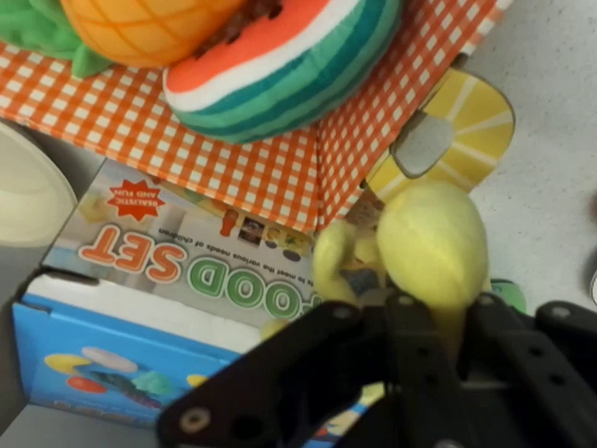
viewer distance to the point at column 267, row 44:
19 centimeters
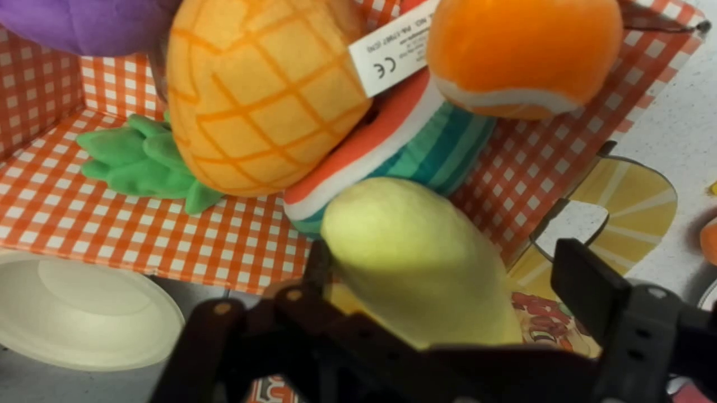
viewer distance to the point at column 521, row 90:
11 centimeters
